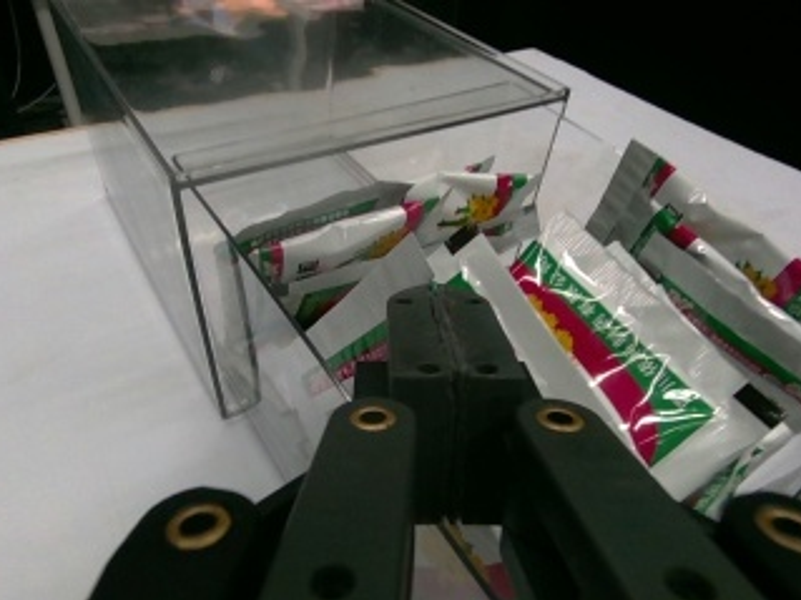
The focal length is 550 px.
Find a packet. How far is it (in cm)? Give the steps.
Location: (616, 357)
Endpoints: (514, 265), (727, 463)
Apparent size = √((727 - 514)² + (463 - 265)²) = 291 px
Physical size ≈ 6.7 cm
Distance from the camera = focal length · physical size / apparent size = 550 · 6.7 / 291 = 12.7 cm
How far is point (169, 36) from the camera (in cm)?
28.2
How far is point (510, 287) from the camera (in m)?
0.13
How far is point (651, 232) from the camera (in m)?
0.17
